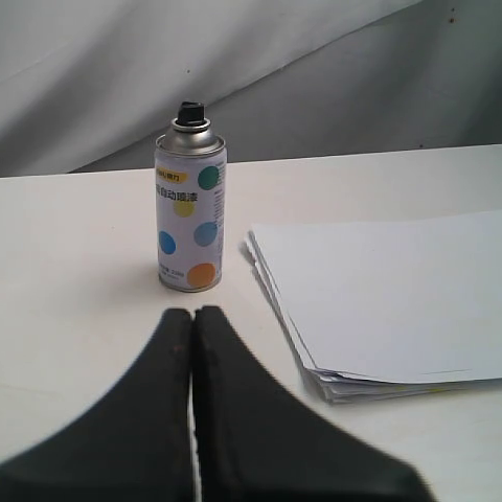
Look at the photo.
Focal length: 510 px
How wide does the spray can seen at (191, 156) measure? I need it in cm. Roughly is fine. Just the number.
6
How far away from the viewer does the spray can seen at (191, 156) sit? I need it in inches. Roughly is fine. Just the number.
16
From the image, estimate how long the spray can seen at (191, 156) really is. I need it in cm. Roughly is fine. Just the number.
16
